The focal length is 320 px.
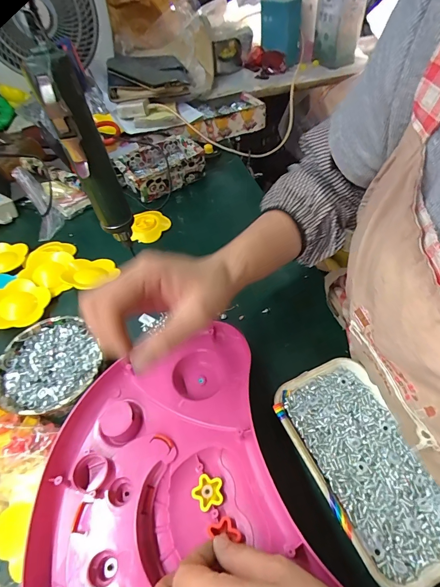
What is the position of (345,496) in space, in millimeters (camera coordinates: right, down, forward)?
(109, 176, 277)

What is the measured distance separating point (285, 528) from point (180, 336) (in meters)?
0.169

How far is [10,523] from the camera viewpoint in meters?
0.280

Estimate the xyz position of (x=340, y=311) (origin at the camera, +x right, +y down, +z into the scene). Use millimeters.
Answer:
(151, 22, 403)

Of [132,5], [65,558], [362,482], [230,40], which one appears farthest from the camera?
[132,5]

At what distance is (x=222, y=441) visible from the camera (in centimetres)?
29.5

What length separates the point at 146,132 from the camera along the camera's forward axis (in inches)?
25.47

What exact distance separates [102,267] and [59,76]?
0.861 feet

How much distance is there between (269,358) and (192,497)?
0.174 meters

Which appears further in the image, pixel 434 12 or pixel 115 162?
pixel 115 162

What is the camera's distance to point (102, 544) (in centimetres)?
25.3

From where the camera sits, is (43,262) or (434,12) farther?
(43,262)

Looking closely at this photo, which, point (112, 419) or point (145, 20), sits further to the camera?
point (145, 20)

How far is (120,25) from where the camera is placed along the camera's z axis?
1.055 metres

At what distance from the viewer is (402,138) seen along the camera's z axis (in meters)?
0.211

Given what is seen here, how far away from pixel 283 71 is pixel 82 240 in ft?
2.300

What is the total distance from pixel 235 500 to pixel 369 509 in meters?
0.114

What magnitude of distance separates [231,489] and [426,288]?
230mm

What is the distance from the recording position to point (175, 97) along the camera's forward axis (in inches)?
28.13

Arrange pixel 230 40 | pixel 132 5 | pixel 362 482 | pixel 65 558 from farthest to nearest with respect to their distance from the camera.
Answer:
pixel 132 5, pixel 230 40, pixel 362 482, pixel 65 558

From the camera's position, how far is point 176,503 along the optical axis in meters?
0.278

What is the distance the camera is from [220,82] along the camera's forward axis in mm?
830

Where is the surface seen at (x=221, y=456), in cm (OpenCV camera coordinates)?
(0.1, 14.8, 29.2)
